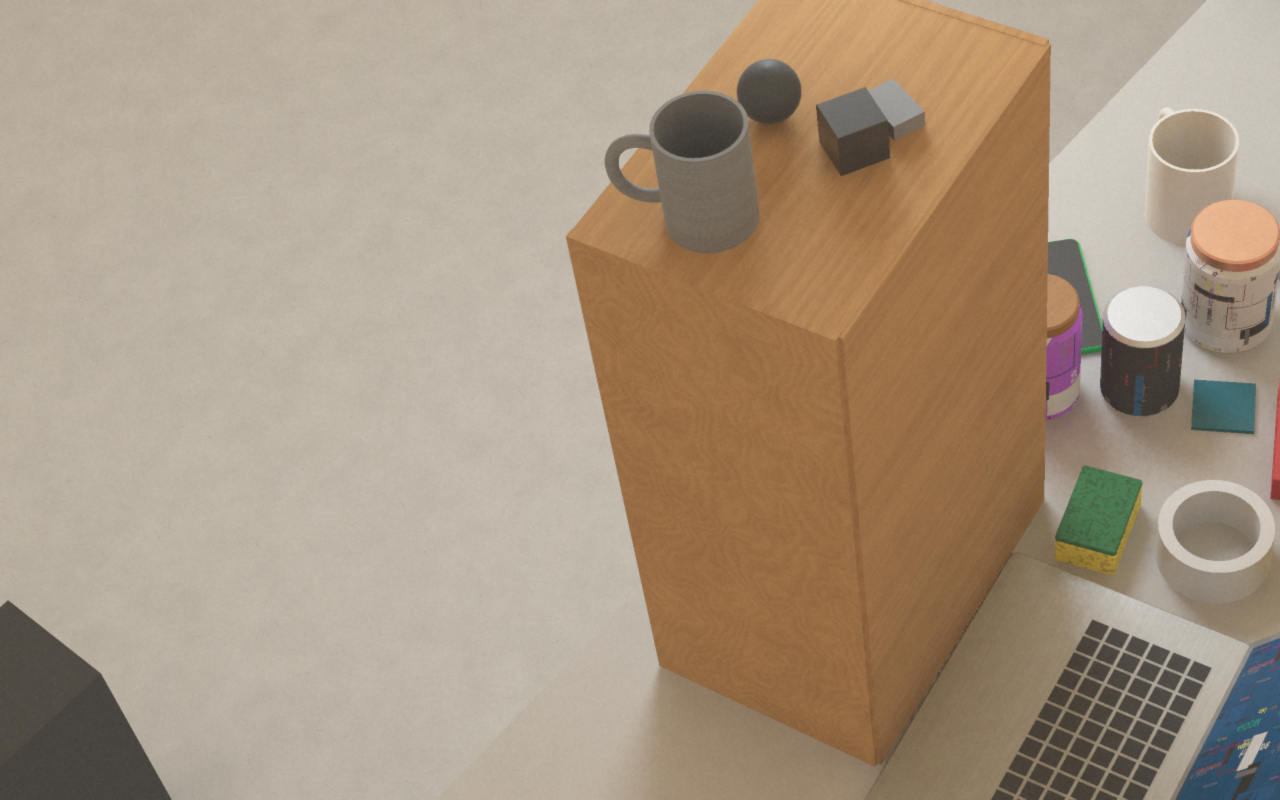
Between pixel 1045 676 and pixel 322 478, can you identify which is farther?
pixel 322 478

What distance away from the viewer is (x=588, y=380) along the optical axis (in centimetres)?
350.2

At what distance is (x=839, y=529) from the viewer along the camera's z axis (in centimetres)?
178.2

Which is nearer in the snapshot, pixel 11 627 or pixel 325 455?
pixel 11 627

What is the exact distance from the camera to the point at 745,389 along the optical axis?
67.31 inches

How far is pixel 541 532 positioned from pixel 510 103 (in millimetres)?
871

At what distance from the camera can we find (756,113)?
5.619ft

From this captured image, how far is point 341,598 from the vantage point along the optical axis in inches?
130.37

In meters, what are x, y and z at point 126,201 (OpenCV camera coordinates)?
(-0.833, -0.322, 3.859)

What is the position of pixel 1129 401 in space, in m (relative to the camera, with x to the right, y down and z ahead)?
(0.457, 0.001, 2.222)

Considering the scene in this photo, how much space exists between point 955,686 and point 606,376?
480 millimetres

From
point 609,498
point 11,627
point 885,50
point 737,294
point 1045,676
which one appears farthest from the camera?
point 609,498

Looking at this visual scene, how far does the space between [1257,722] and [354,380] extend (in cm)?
189.4

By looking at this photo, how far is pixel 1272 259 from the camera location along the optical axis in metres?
2.191

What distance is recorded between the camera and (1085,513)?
2135 millimetres

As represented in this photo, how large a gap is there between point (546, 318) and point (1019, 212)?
1811 millimetres

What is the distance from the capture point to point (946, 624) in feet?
6.767

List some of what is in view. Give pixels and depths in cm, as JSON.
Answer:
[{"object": "ball", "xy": [769, 91], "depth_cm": 170.1}, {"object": "can", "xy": [1142, 350], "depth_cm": 216.0}]
